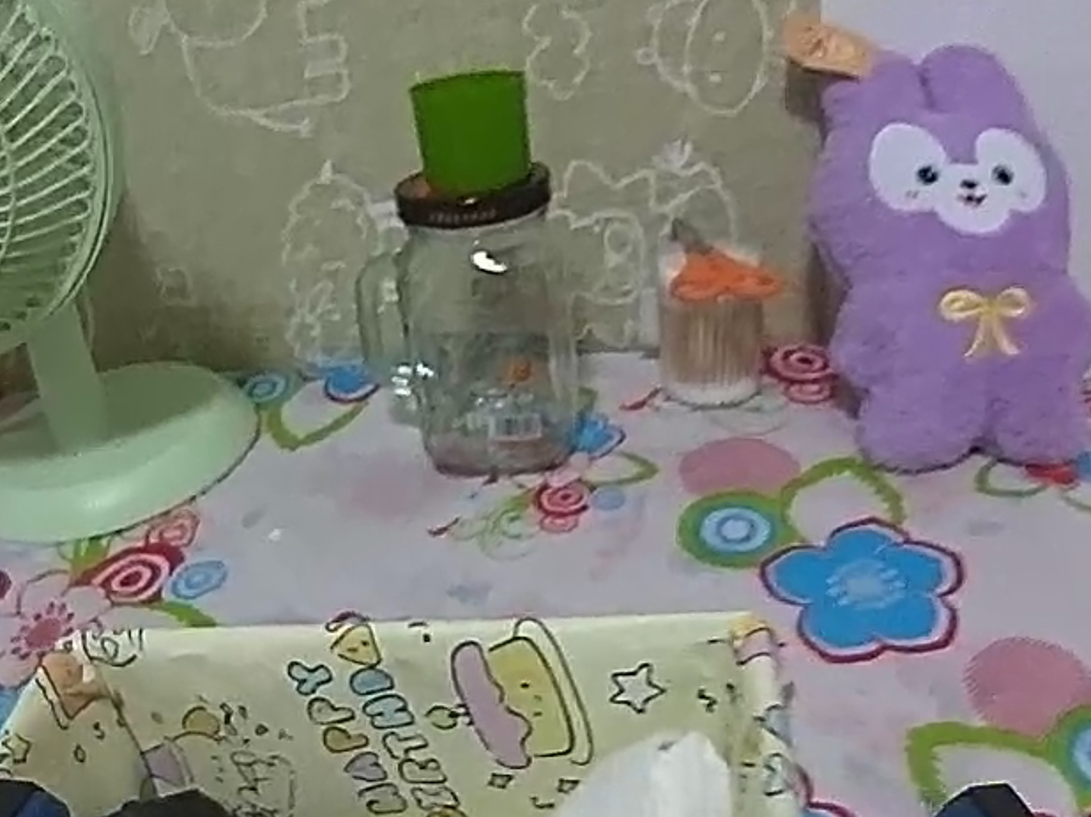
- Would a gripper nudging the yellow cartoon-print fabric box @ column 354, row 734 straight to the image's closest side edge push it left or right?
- Left.
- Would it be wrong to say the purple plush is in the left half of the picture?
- Yes.
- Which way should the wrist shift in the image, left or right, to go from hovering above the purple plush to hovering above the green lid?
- Left.
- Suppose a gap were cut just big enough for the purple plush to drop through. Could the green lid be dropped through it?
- Yes.
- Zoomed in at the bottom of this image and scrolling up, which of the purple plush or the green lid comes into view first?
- The purple plush.
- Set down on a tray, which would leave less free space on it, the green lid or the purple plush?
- The purple plush.
